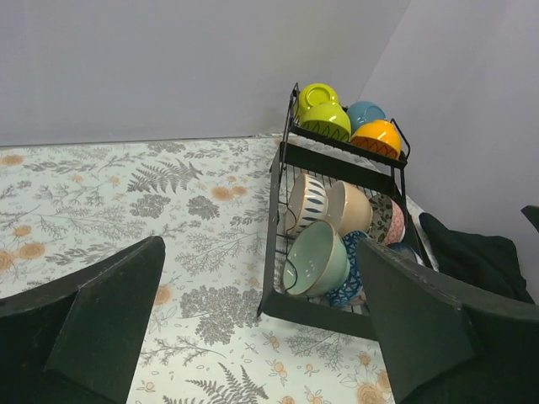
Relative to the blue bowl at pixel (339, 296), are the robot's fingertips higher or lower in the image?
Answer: higher
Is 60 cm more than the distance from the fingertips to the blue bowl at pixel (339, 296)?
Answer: yes
